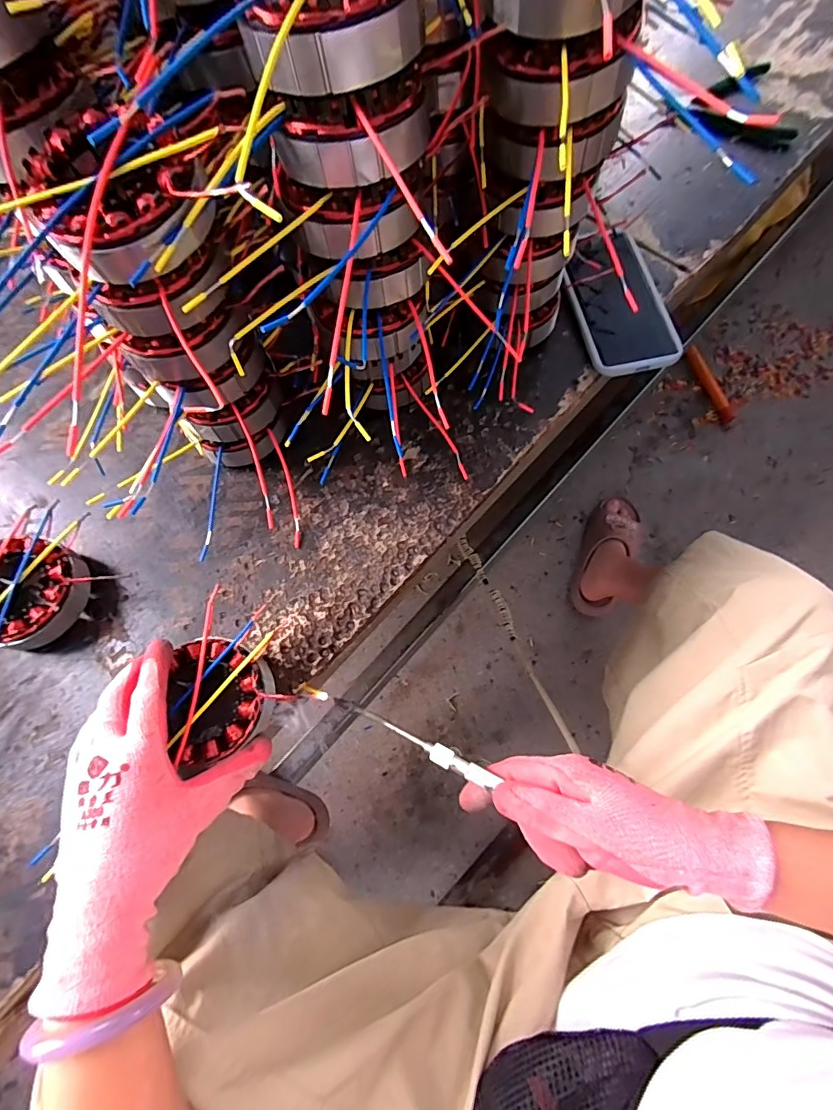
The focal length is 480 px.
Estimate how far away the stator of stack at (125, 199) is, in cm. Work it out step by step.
Edges: (32, 206), (213, 139)
Actual size ≈ 9.8 cm
Size in the image = sqrt((213 - 32)^2 + (206 - 139)^2) = 193 px
Depth = focal length * actual size / size in the image = 480 * 9.8 / 193 = 24.4 cm
